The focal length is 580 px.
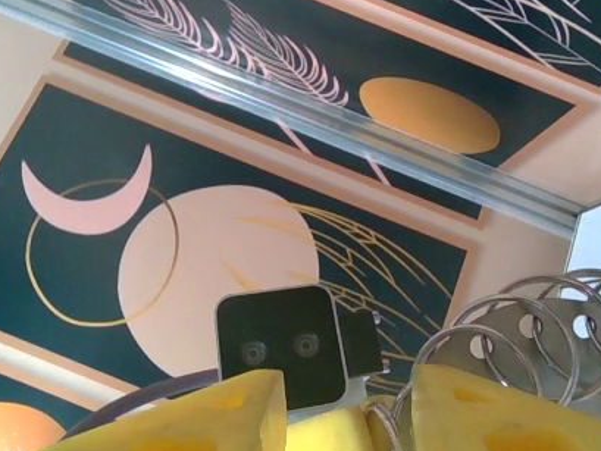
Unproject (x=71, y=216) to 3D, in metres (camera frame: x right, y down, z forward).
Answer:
(-0.289, -0.012, 0.753)

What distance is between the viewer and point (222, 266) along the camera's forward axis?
75.2 centimetres

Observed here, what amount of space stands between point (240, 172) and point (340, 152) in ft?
0.450

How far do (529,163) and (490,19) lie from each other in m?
0.276

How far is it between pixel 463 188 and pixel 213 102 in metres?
0.358

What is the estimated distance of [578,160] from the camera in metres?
0.642

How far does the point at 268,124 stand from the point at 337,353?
61.4 centimetres

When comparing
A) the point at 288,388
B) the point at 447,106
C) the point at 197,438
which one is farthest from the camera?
the point at 447,106

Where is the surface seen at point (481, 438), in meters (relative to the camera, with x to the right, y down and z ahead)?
(0.021, 0.025, 0.069)

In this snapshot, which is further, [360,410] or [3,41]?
[3,41]

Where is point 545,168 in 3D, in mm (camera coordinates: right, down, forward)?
(301, -70, 691)

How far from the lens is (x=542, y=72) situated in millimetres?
513

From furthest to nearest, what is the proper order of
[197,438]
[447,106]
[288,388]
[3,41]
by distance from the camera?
1. [3,41]
2. [447,106]
3. [288,388]
4. [197,438]

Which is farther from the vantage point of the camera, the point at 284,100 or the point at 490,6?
the point at 284,100

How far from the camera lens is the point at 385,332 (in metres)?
0.744

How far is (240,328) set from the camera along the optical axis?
0.203m

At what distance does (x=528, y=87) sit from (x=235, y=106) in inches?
15.57

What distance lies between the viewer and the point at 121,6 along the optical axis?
72.7cm

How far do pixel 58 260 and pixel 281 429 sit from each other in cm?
71.6

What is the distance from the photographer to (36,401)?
0.710 meters

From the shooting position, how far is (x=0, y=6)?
790 millimetres

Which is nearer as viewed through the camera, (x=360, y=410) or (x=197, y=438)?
(x=197, y=438)

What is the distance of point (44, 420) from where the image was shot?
707 millimetres
